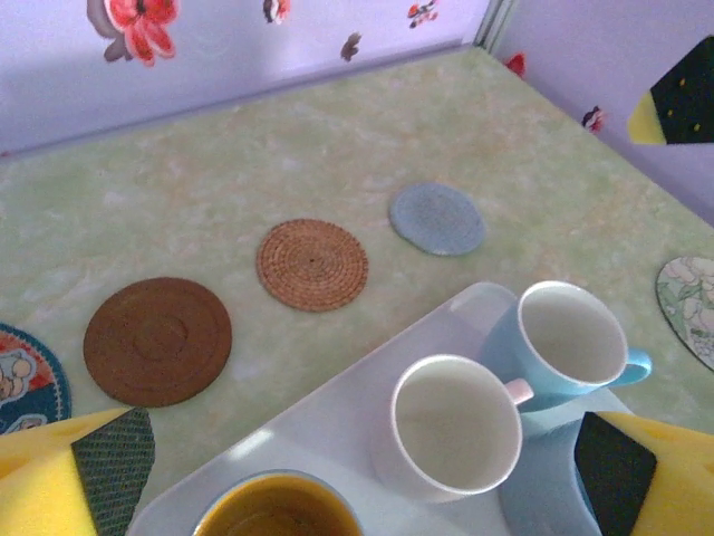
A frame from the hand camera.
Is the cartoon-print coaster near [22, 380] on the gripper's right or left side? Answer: left
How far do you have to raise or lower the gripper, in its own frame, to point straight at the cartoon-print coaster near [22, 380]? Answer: down 0.152 m
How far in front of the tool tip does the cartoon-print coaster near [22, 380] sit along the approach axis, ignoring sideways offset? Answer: 0.161 m
